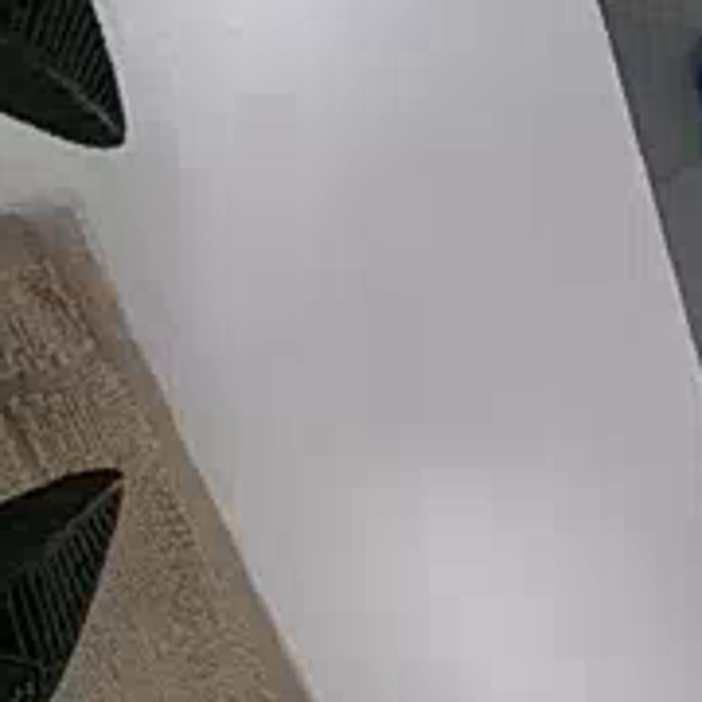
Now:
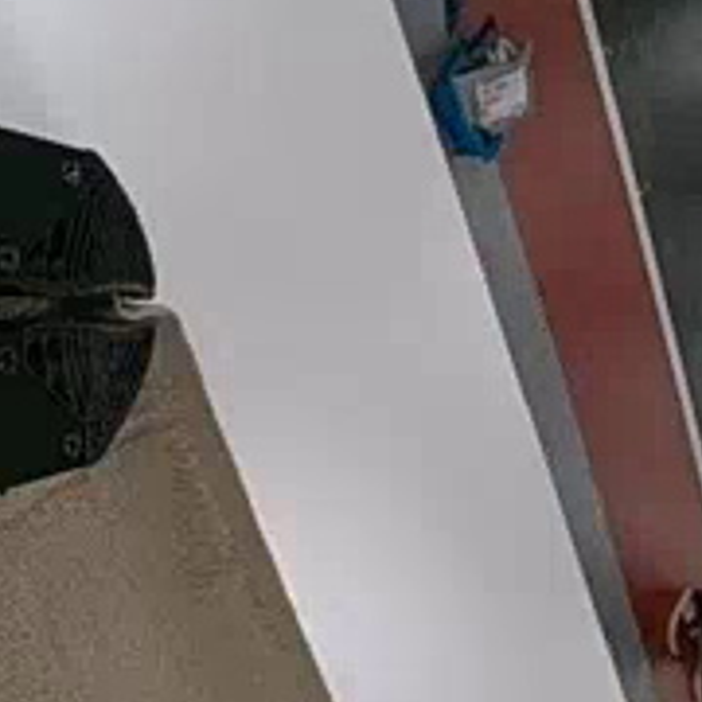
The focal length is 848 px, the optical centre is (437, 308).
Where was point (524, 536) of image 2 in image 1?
[675, 552]
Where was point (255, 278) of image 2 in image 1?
[267, 115]
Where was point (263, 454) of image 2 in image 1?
[248, 349]
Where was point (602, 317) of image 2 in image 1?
out of view
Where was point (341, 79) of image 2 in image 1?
out of view
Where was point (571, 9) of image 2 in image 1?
out of view
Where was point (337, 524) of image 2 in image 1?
[361, 470]
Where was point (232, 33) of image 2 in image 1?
out of view
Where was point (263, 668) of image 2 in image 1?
[201, 641]
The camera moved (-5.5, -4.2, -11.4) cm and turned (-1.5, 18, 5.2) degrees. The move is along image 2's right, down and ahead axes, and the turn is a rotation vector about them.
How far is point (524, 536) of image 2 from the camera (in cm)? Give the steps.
In image 1: (675, 552)
Lens distortion: small
Corrected for the turn = (675, 552) rotated by (1.5, -18, -5.2) degrees = (421, 509)
Disparity in x = 421 - 524 = -103 px
Pixels from centre = 421 - 437 = -16 px
Depth = (focal length × move right - pixels from centre × move ahead) / disparity = (848 × (-5.5) - (-16) × (-11.4)) / (-103) = (-4664 - 182.4) / (-103) = -4846.4 / (-103) = 47.1 cm
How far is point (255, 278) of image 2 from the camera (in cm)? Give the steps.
In image 1: (267, 115)
Lens distortion: small
Corrected for the turn = (267, 115) rotated by (1.5, -18, -5.2) degrees = (-63, 97)
Disparity in x = -63 - 255 = -318 px
Pixels from centre = -63 - 437 = -500 px
Depth = (focal length × move right - pixels from centre × move ahead) / disparity = (848 × (-5.5) - (-500) × (-11.4)) / (-318) = (-4664 - 5700) / (-318) = -10364 / (-318) = 32.6 cm
